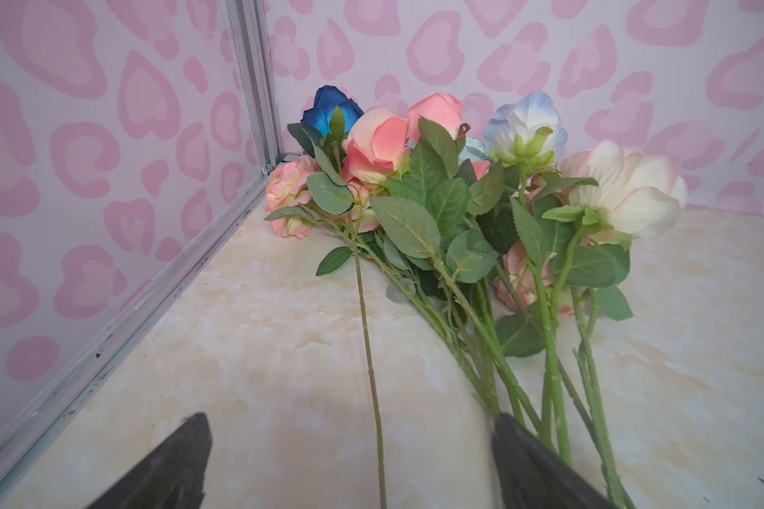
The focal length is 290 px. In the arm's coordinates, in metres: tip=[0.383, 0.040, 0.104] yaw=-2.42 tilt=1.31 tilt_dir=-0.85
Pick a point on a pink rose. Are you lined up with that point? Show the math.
Pink rose: pixel (439, 108)
Going straight down, the gripper lands at: (345, 507)
Gap right in the picture: about 0.085 m
Gap up in the picture: about 0.244 m
Picture right, in the arm's axes = (cos(yaw), sin(yaw)) = (cos(-2.42), sin(-2.42)) = (-0.751, -0.661)
Picture up, in the arm's axes = (-sin(yaw), cos(yaw)) = (0.661, -0.751)
Move = gap right * picture right + gap up * picture up = 0.085 * (-0.751, -0.661) + 0.244 * (0.661, -0.751) = (0.097, -0.239) m
Target = tip + move = (0.383, 0.040) + (0.097, -0.239) = (0.480, -0.199) m
Length of the move = sqrt(0.097^2 + (-0.239)^2) = 0.258 m
Lined up (within 0.02 m)? 0.258 >= 0.02, so no
